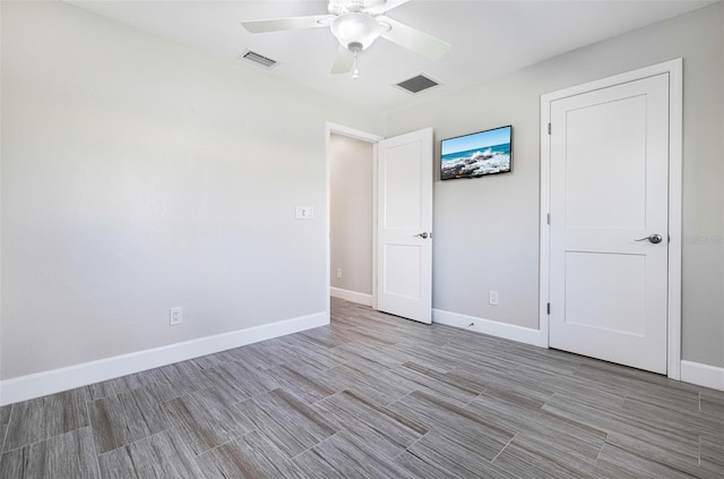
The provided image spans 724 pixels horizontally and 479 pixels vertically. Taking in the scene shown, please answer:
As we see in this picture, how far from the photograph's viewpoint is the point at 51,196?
2.05 metres

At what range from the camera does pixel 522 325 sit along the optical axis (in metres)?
3.00

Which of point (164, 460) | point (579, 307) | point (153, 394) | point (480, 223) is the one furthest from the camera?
point (480, 223)

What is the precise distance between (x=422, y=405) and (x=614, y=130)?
2.45 metres

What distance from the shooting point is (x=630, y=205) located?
241cm

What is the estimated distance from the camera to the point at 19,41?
1955mm

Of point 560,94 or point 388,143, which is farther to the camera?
point 388,143

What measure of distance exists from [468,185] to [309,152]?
169 cm

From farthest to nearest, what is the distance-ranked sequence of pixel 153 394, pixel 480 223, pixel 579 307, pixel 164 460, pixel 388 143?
pixel 388 143 > pixel 480 223 > pixel 579 307 > pixel 153 394 > pixel 164 460

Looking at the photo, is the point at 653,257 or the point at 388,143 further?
the point at 388,143

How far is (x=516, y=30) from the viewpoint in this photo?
2361 millimetres

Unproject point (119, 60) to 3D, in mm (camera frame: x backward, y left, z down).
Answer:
(-2277, 1702, -1254)

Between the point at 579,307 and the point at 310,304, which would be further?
the point at 310,304

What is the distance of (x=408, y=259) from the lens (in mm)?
3742

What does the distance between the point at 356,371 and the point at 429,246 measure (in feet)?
5.42

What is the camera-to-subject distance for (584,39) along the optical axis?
8.14 ft

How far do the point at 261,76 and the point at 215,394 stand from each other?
8.73ft

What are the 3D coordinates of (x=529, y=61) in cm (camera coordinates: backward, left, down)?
(-283, -146, -155)

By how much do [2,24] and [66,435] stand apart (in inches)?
92.3

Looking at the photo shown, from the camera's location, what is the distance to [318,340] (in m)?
3.05

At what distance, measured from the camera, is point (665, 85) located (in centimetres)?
226

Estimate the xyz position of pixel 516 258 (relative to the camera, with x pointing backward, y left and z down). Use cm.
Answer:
(-303, -144, 18)

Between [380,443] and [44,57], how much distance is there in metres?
3.01
